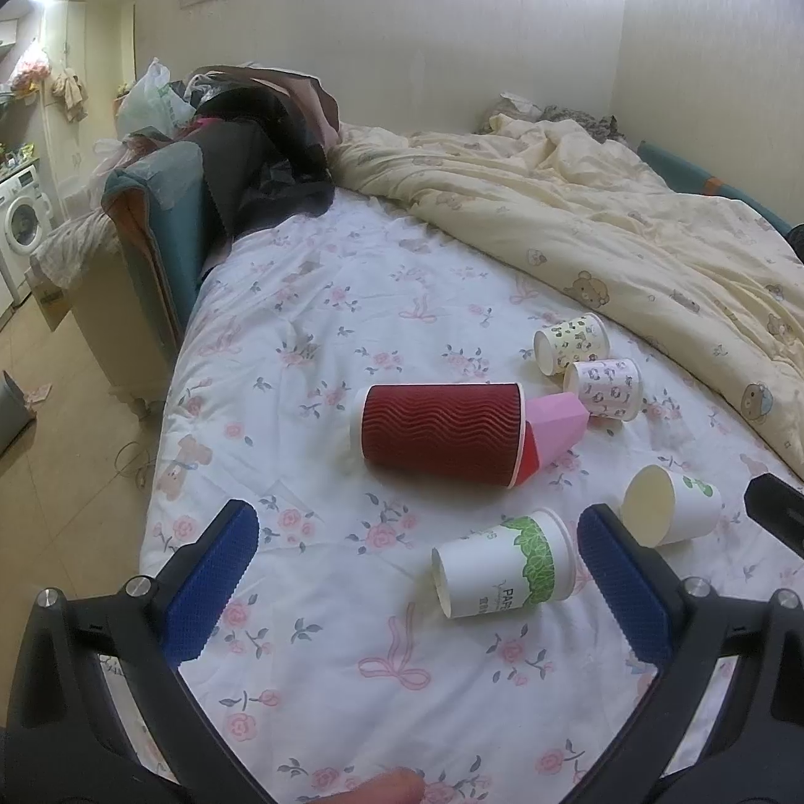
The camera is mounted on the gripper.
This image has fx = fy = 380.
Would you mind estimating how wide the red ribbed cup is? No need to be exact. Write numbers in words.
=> three inches
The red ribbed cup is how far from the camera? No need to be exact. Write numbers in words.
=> eleven inches
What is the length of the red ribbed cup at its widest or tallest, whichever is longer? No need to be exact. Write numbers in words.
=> five inches
